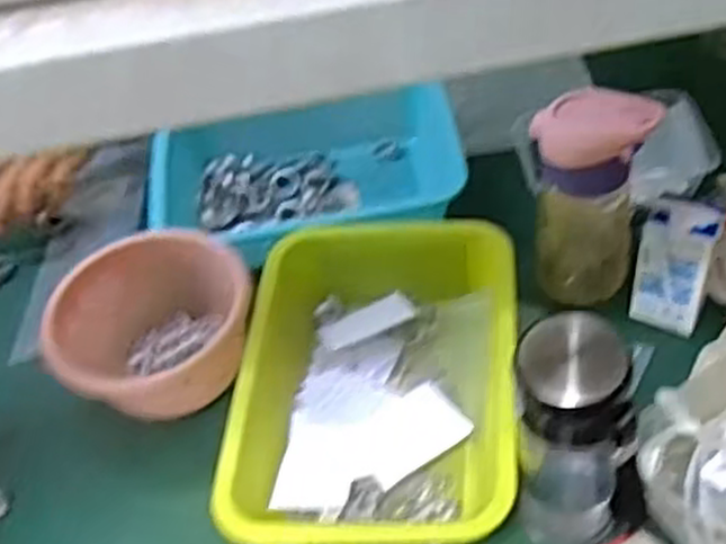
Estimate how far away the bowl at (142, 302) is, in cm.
68.9
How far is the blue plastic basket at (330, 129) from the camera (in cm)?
82.8
